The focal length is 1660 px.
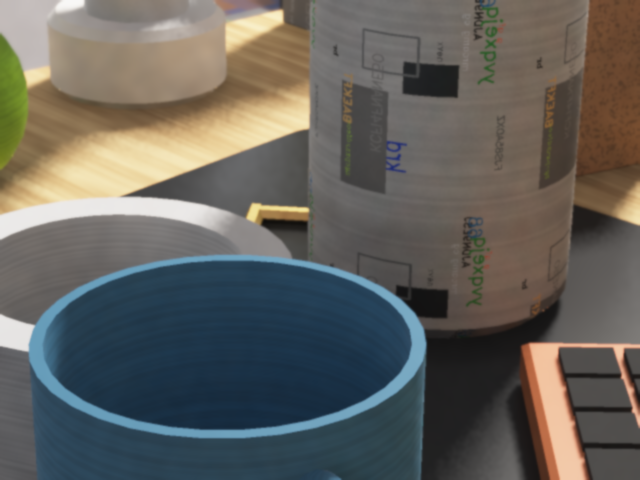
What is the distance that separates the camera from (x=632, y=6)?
63.2 cm

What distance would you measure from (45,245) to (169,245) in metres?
0.036

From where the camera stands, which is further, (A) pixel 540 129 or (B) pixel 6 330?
(A) pixel 540 129

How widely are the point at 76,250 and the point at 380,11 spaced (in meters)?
0.114

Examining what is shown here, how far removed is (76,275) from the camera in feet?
1.623

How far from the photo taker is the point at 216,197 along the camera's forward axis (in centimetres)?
62.7

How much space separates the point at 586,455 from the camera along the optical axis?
16.86 inches

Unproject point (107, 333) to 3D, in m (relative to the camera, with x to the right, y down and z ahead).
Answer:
(-0.049, 0.022, 0.387)

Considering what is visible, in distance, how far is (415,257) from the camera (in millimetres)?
507

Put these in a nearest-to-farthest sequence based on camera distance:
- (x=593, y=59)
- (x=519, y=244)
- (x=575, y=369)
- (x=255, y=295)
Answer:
(x=255, y=295) < (x=575, y=369) < (x=519, y=244) < (x=593, y=59)

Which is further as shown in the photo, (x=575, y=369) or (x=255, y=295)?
(x=575, y=369)

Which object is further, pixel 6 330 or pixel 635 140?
pixel 635 140

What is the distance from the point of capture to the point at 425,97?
486 millimetres

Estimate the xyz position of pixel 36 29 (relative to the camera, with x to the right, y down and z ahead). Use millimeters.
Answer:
(-291, -216, 1705)

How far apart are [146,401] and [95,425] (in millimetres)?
75

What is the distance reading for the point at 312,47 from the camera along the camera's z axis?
1.689ft

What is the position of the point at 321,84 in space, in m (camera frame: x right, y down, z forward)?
(0.000, -0.048, 0.510)

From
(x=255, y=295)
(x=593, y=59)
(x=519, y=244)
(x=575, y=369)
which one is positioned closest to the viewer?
(x=255, y=295)

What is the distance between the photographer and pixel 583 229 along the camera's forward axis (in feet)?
1.981

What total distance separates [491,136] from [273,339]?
0.122m

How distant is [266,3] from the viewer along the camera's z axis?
382.1 cm

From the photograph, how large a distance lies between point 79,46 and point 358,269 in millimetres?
241

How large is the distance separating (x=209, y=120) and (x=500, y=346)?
0.756ft
